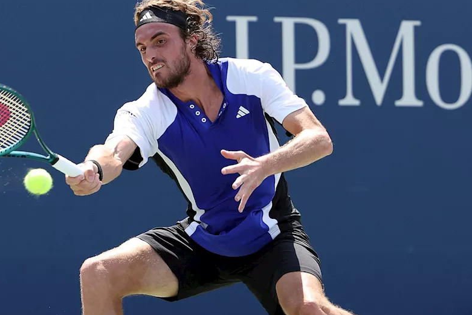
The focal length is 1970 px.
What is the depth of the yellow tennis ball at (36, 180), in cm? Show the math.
Opposite edges: (23, 181), (52, 181)
Real size ≈ 8.5 cm
Size in pixels = 52 - 23 = 29 px
Distance = focal length × real size / size in pixels = 1970 × 8.5 / 29 = 577.4 cm
